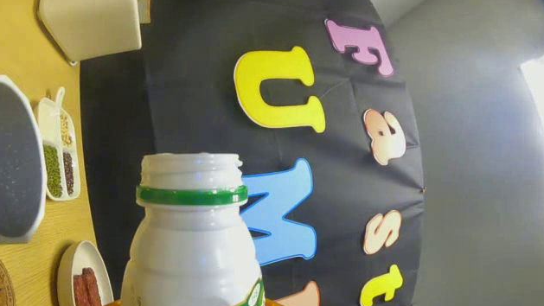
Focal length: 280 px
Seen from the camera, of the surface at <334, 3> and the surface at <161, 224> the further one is the surface at <334, 3>.
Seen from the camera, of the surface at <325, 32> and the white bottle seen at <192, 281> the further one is the surface at <325, 32>.
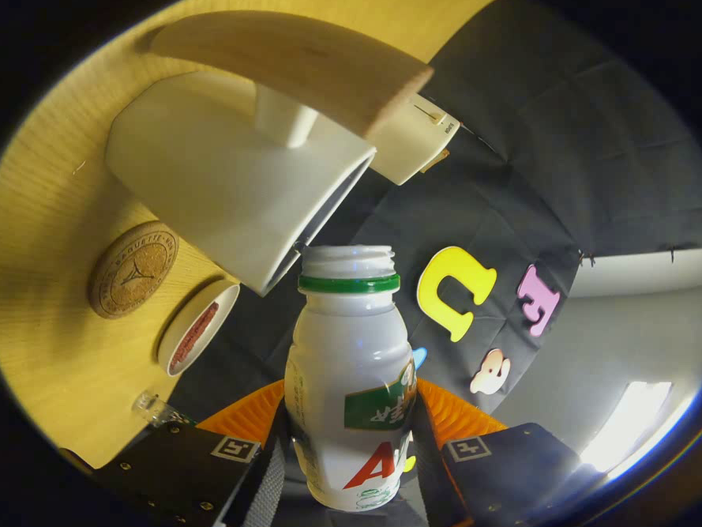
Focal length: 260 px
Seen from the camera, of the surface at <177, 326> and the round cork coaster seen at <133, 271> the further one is the surface at <177, 326>.
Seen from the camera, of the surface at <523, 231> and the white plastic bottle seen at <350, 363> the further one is the surface at <523, 231>.
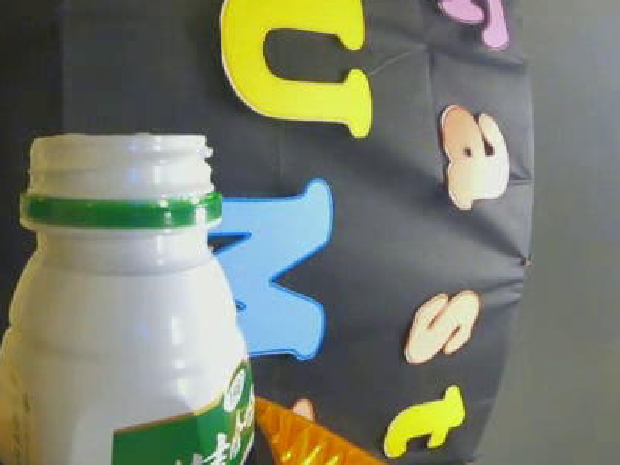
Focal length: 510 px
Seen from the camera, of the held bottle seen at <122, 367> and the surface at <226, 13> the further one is the surface at <226, 13>.
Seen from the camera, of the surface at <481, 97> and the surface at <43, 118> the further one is the surface at <481, 97>.
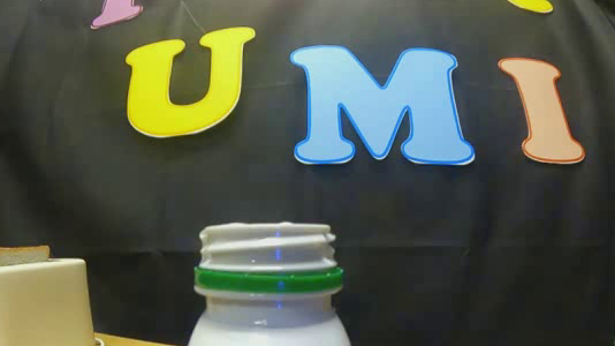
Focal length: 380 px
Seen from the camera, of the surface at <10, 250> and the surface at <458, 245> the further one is the surface at <458, 245>.
